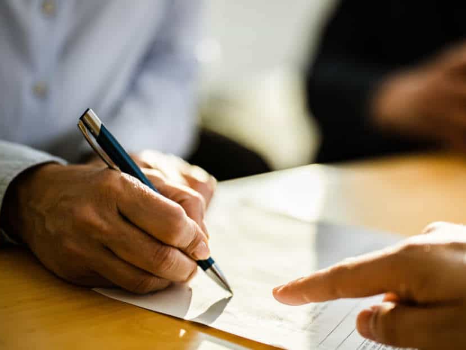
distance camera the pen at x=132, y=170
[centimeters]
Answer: Around 45.4 cm.
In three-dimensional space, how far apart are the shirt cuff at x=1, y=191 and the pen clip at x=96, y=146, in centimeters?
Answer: Straight line: 7.3 cm.
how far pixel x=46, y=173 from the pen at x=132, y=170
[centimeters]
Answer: Roughly 6.3 cm in a straight line.
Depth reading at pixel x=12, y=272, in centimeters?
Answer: Depth: 46.2 cm.
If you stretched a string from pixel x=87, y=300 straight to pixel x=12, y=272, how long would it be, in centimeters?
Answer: Roughly 5.5 cm.
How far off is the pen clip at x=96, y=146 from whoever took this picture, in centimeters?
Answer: I'd estimate 44.8 cm.
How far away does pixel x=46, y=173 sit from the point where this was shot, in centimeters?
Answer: The camera is 48.1 cm from pixel x=46, y=173.
